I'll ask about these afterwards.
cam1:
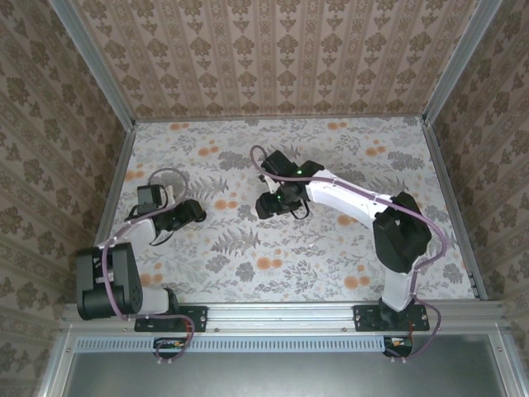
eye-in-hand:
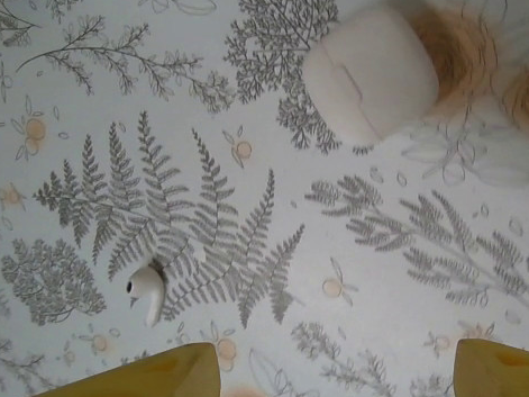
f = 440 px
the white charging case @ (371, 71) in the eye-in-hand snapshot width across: 44 mm.
